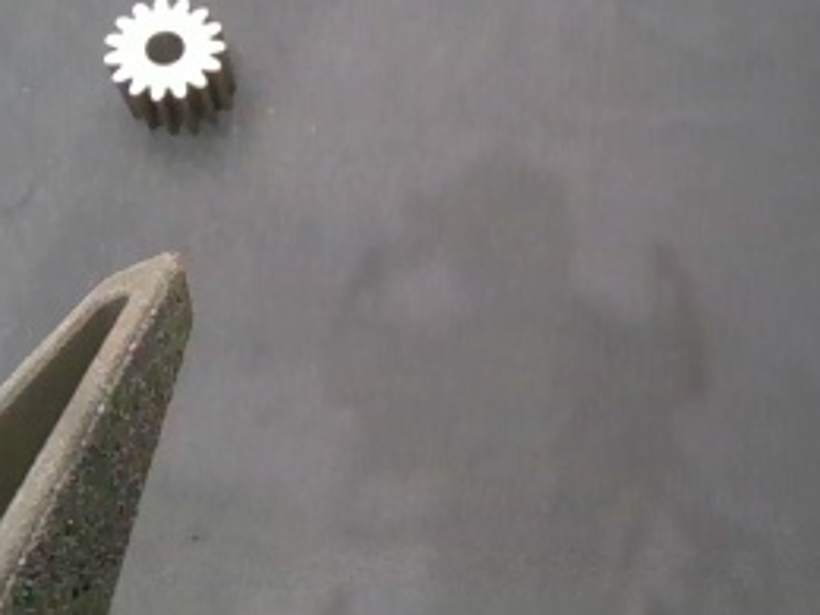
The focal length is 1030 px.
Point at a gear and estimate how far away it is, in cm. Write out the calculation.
Pixel: (171, 61)
Edge pixels: (146, 5), (197, 124)
Size in the image = sqrt((197 - 146)^2 + (124 - 5)^2) = 129 px
Physical size ≈ 4.6 cm
Depth = focal length * physical size / size in the image = 1030 * 4.6 / 129 = 36.7 cm
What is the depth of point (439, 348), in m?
0.370
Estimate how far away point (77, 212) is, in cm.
37.6
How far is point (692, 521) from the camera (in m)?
0.357
